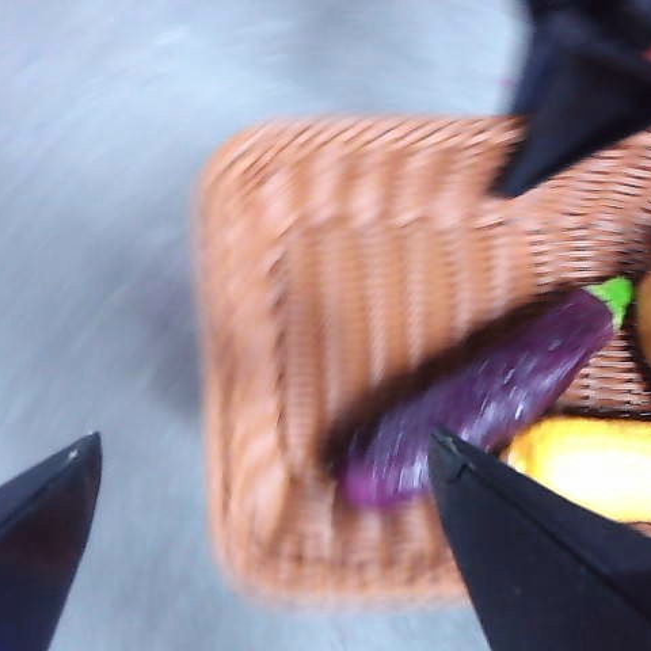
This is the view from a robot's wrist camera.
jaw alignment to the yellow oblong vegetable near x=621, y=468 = Right 163 mm / down 88 mm.
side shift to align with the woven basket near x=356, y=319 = Right 46 mm.
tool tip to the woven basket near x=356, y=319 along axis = 182 mm.
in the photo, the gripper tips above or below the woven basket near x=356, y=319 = Below.
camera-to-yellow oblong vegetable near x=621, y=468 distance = 283 mm.
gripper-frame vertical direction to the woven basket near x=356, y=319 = Down.
